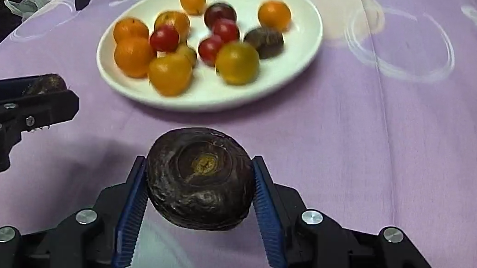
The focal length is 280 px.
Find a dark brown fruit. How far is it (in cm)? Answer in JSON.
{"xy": [199, 180], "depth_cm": 9.9}
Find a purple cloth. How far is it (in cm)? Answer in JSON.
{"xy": [419, 122], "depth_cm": 19.2}
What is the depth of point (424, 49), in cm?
24.8
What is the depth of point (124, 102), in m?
0.287
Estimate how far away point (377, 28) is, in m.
0.290
